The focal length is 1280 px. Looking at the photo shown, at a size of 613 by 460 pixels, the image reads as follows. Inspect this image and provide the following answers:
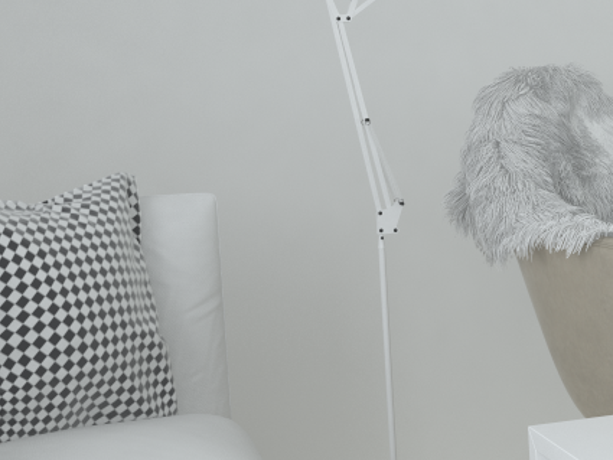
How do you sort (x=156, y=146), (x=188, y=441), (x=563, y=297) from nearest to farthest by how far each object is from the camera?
(x=188, y=441) < (x=563, y=297) < (x=156, y=146)

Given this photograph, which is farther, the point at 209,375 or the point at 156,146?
the point at 156,146

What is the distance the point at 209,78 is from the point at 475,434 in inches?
42.0

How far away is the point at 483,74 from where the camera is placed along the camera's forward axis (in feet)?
9.98

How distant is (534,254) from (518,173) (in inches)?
6.9

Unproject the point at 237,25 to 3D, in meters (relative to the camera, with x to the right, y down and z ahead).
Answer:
(-0.16, -0.47, 2.93)

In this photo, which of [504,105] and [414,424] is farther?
[414,424]

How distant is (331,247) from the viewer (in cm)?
301

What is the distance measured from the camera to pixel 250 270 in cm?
298

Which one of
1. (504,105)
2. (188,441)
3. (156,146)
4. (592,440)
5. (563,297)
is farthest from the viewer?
(156,146)

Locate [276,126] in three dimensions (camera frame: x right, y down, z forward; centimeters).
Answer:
(-7, -24, 296)

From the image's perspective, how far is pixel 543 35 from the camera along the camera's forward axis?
3059 mm

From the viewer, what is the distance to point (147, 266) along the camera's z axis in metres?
2.21

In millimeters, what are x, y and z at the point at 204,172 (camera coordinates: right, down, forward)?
(-231, -133, 2941)

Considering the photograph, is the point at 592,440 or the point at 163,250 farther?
the point at 163,250

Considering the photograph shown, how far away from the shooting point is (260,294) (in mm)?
2991

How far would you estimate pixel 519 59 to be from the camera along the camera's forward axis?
3.05 meters

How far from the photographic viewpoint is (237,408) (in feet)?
9.86

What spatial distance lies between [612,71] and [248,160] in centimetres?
93

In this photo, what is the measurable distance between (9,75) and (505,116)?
1.12 meters

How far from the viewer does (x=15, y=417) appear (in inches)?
74.7

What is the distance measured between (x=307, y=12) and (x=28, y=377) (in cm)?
133

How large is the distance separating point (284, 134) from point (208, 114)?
18cm
